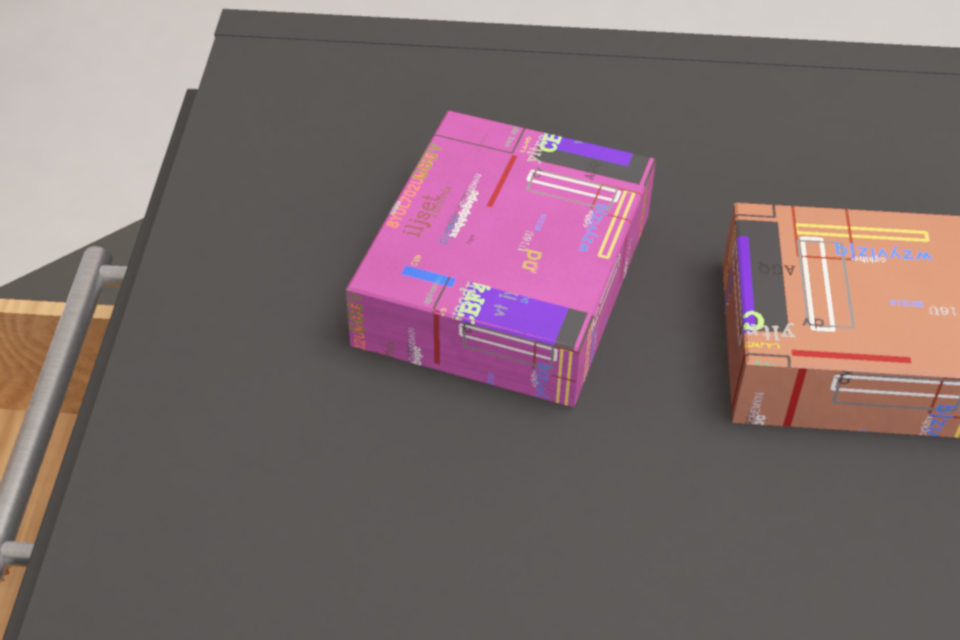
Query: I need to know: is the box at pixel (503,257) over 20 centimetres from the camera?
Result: Yes
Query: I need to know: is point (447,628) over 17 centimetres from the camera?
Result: Yes
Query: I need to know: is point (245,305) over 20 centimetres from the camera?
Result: Yes
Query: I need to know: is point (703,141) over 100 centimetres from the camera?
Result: No
